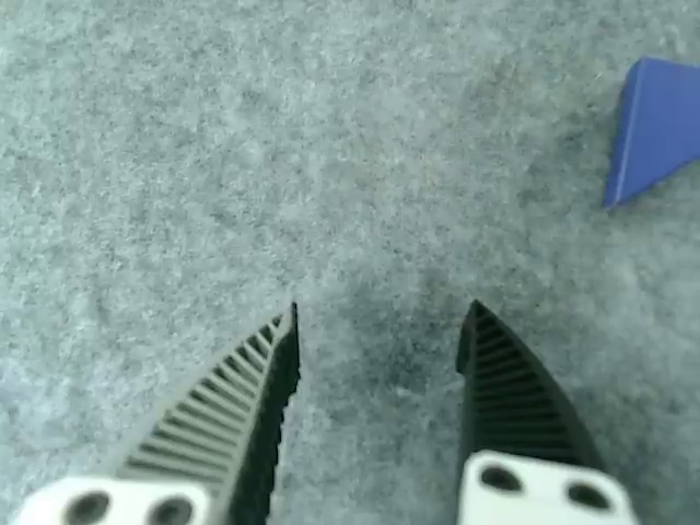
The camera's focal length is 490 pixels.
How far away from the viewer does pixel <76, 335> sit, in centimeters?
16.3 centimeters
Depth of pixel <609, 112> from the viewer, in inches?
6.2 inches
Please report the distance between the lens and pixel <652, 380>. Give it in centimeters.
14.1 centimeters
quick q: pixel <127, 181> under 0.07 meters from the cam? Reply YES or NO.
NO
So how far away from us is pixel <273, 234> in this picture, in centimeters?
16.3 centimeters
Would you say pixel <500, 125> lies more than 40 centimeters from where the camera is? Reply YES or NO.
NO
